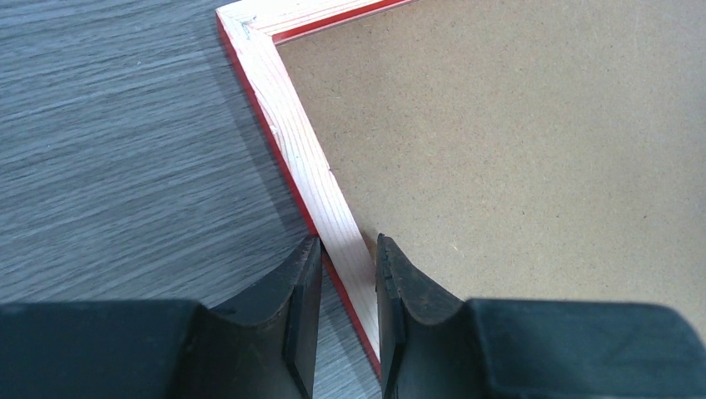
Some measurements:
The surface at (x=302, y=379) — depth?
Maybe 9.0 centimeters.
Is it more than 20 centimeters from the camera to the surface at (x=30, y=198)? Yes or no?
no
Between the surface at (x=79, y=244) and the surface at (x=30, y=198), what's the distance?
2.2 centimeters or so.
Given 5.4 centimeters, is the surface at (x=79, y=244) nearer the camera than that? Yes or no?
no
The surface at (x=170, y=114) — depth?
13.9 centimeters from the camera.
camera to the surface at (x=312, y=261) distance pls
Looks like 11.5 centimeters.
